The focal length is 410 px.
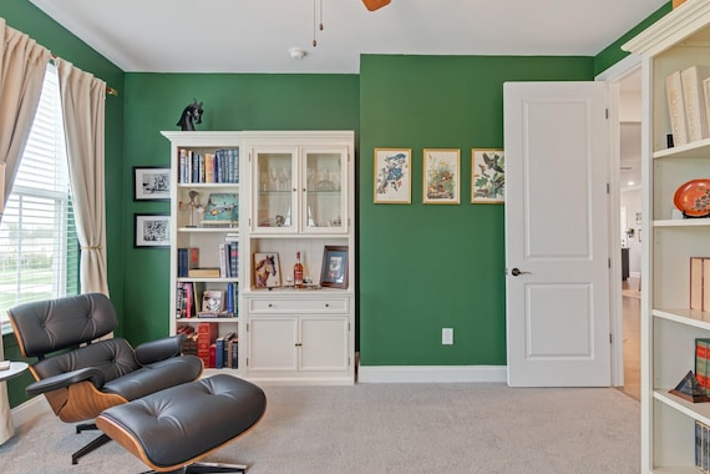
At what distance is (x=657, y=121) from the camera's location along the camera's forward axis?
1952 millimetres

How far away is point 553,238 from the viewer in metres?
3.20

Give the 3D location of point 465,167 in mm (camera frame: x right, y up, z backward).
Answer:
(915, 576, -3395)

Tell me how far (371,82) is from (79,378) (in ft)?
9.25

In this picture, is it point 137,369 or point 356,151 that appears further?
point 356,151

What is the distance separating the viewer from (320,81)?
3.76m

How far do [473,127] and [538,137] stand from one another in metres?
0.51

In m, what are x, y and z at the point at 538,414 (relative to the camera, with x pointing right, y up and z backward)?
(1.23, -1.19, -2.79)

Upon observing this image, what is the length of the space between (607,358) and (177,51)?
13.8 ft

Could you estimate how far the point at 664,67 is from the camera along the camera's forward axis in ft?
6.38

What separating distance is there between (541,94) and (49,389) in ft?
12.0

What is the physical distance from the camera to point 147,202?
3.76 m

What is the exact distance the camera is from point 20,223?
264 cm

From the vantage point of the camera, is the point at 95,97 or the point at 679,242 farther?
the point at 95,97

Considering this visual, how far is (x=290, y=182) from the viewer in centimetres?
343

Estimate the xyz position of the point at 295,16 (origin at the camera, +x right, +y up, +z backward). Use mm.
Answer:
(-407, 1516, -2786)

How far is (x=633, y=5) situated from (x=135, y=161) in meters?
4.08

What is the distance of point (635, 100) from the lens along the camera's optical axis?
415 centimetres

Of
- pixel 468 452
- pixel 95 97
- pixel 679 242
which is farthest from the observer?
pixel 95 97

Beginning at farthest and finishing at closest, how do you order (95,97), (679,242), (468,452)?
(95,97) > (468,452) > (679,242)

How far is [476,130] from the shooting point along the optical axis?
3.39m

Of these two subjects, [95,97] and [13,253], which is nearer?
[13,253]

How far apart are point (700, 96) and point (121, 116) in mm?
4153
